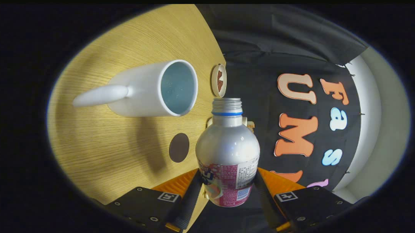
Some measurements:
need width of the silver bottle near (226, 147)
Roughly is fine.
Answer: 64 millimeters.
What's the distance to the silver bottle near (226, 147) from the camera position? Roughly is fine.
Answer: 104 millimeters.
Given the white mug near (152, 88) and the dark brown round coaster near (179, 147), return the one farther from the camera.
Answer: The dark brown round coaster.
